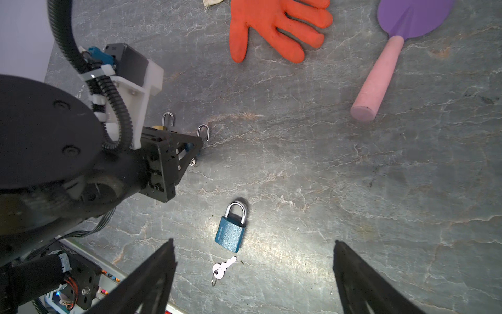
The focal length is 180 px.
A sideways reach starts at the blue padlock and ends at the pink handle. Which image direction is that, left or right?
=> right
To list the pink handle ahead of the blue padlock when naming things across the image from one edge to the other, which edge, left or right, do you begin at?
=> right
